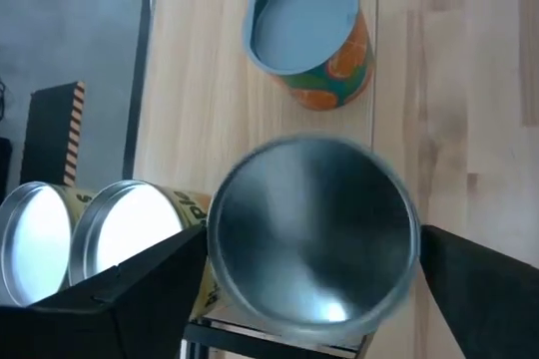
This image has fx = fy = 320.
With respect to the fingers, the can @ (40, 209) is located on the left.
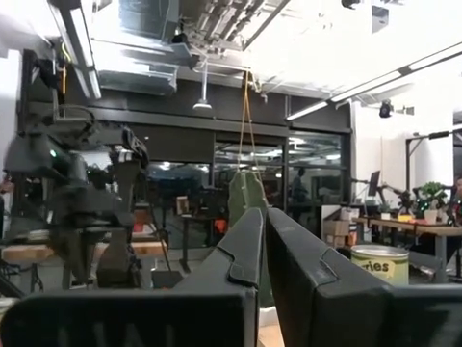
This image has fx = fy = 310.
With respect to the fingers, the can @ (383, 259) is located on the right.
